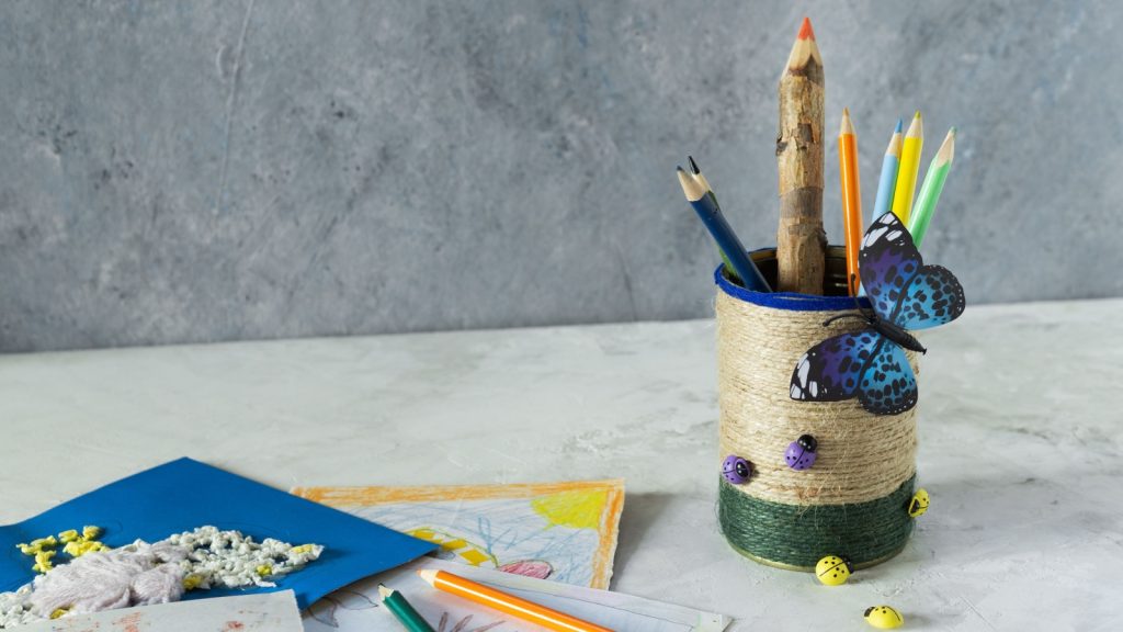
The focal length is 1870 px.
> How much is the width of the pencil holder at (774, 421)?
8.2 cm
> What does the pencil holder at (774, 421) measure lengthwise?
13.1 cm
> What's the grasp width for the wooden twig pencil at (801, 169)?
1.7 cm
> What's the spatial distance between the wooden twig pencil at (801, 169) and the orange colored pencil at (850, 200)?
2.5 cm
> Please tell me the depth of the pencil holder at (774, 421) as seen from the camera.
74.2 cm
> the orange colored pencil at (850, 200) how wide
0.6 cm
